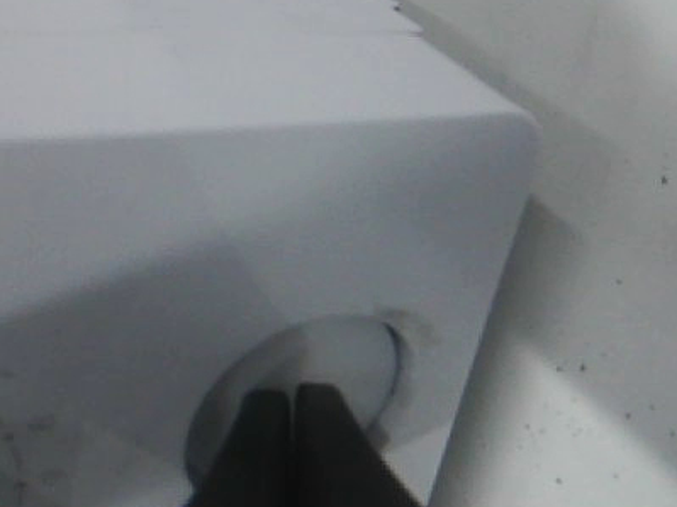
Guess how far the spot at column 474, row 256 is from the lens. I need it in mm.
118 millimeters

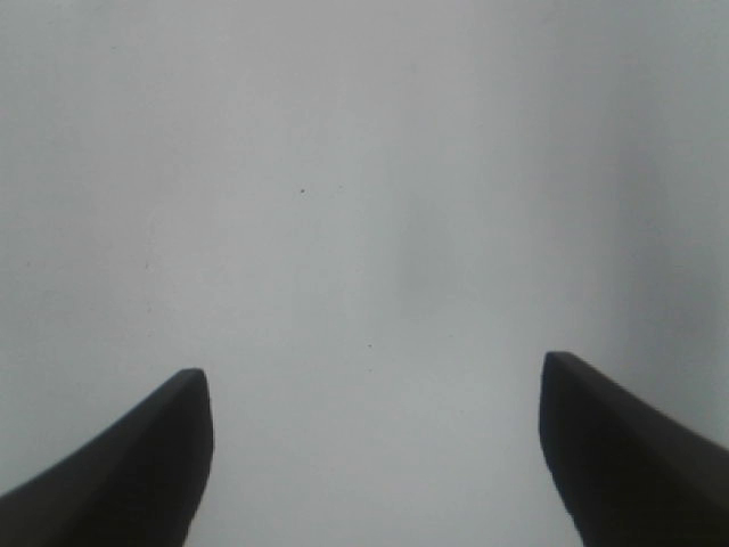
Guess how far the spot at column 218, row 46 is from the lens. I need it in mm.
272 millimeters

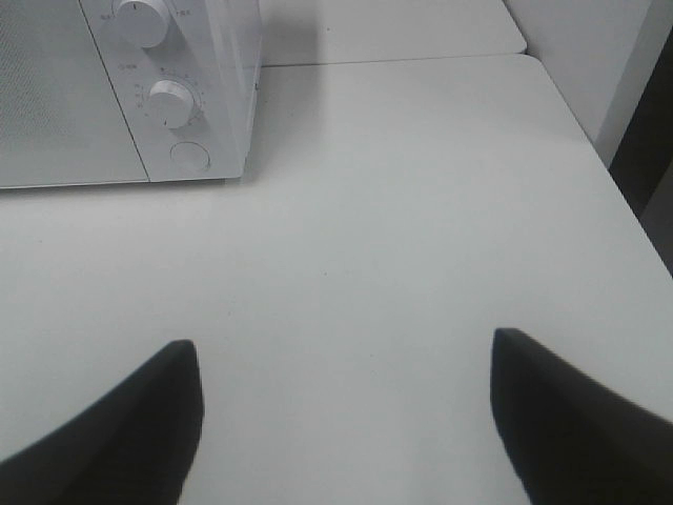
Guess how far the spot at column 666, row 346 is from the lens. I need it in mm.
407 millimeters

